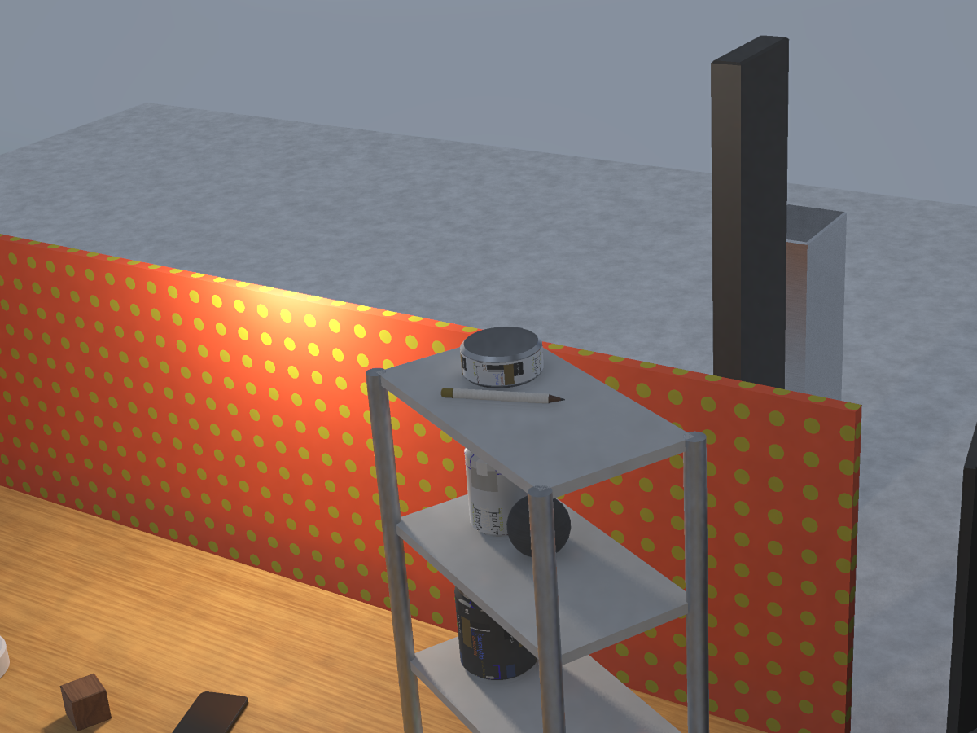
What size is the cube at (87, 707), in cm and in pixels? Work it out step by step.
True size ≈ 6.1 cm
Endpoints: (77, 679), (94, 724)
Size in pixels = √((94 − 77)² + (724 − 679)²) = 48 px
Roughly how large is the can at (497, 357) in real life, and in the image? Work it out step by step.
True size ≈ 8.4 cm
Endpoints: (460, 360), (542, 354)
Size in pixels = √((542 − 460)² + (360 − 354)²) = 82 px
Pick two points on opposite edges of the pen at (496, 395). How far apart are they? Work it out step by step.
True size ≈ 12.5 cm
Endpoints: (441, 392), (564, 399)
Size in pixels = √((564 − 441)² + (399 − 392)²) = 123 px
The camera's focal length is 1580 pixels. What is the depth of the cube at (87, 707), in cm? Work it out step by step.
Distance = focal length × true size ÷ size in pixels = 1580 × 6.1 ÷ 48 = 200.8 cm
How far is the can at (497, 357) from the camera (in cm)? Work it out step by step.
Distance = focal length × true size ÷ size in pixels = 1580 × 8.4 ÷ 82 = 161.9 cm
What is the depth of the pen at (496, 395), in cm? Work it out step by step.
Distance = focal length × true size ÷ size in pixels = 1580 × 12.5 ÷ 123 = 160.6 cm
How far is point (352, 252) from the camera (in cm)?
578.8
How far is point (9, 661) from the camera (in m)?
2.190
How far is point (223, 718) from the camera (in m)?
2.035
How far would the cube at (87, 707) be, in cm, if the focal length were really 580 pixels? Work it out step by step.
Distance = focal length × true size ÷ size in pixels = 580 × 6.1 ÷ 48 = 73.7 cm
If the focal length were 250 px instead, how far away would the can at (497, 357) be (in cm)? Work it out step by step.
Distance = focal length × true size ÷ size in pixels = 250 × 8.4 ÷ 82 = 25.6 cm
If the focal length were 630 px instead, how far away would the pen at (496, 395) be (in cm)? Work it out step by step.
Distance = focal length × true size ÷ size in pixels = 630 × 12.5 ÷ 123 = 64.0 cm
